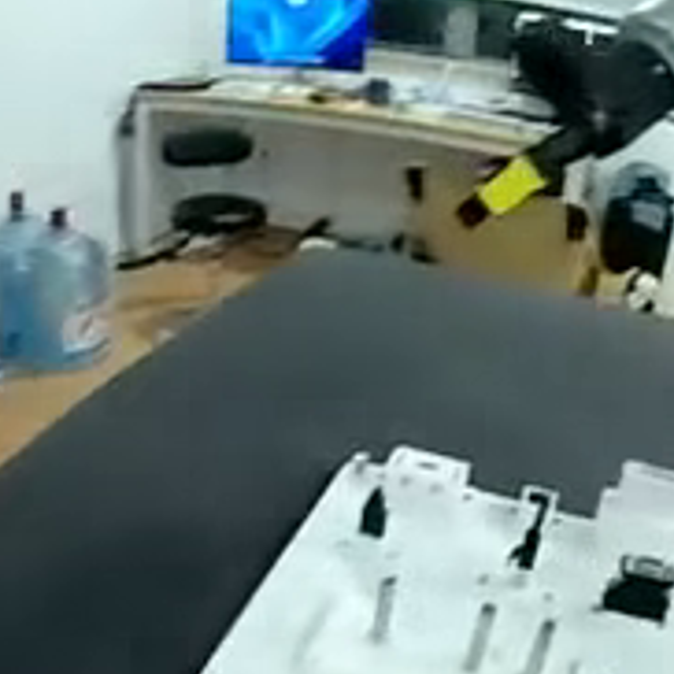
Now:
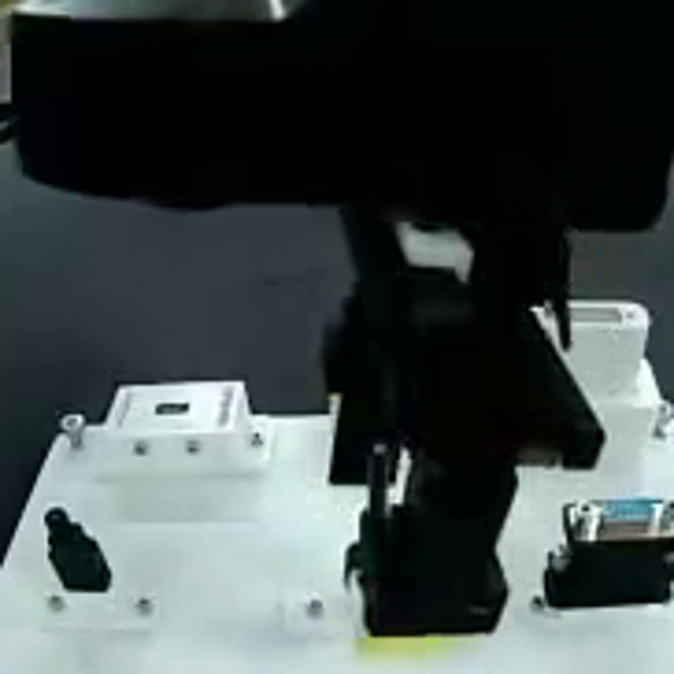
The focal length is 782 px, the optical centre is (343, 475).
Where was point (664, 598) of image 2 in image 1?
[657, 615]
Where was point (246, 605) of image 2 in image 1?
[446, 568]
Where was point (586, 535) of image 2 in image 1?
[628, 569]
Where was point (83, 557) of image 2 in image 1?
[376, 514]
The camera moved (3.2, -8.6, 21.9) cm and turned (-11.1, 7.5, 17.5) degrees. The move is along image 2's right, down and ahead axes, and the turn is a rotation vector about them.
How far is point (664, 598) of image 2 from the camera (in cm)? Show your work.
Match in image 1: (657, 615)
Lens distortion: too large to triangulate
Depth by eye ≈ 22.0 cm
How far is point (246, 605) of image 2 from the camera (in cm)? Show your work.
Match in image 1: (446, 568)
Lens distortion: small
Without the rotation = (446, 568) rotated by (11.1, -7.5, -17.5) degrees = (344, 398)
Shift in y = 398 − 605 = -207 px
Pixels from centre = 398 − 475 = -77 px
Depth = (focal length × move down − pixels from centre × move ahead) / shift = (782 × (-8.6) − (-77) × 21.9) / (-207) = (-6725.2 − (-1686.3)) / (-207) = -5038.9 / (-207) = 24.3 cm
